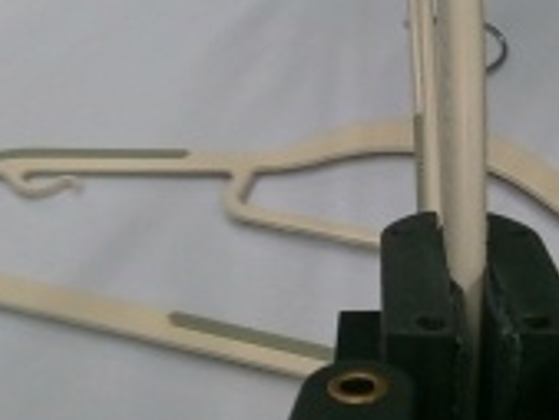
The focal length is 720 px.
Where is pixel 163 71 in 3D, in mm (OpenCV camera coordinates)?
(-52, -65, 348)

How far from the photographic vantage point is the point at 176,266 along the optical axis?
27.6cm

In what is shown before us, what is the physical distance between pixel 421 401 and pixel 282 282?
18.9 cm

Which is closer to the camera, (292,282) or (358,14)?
(292,282)

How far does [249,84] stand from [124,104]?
5.7cm

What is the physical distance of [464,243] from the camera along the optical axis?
0.284 feet

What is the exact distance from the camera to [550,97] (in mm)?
314

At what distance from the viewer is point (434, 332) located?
7.6 cm

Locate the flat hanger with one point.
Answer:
[90,309]

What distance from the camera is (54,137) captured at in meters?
0.327

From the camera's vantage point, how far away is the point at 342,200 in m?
0.288

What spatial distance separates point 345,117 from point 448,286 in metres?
0.240

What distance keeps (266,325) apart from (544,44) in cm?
19.8

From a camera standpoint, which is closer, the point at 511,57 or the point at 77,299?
the point at 77,299

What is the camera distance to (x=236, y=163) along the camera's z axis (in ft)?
0.991

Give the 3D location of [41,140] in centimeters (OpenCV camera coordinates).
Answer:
(-10.1, -3.0, 32.7)

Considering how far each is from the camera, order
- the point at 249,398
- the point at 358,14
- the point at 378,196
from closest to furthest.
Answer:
the point at 249,398
the point at 378,196
the point at 358,14

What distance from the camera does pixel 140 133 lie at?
323 mm
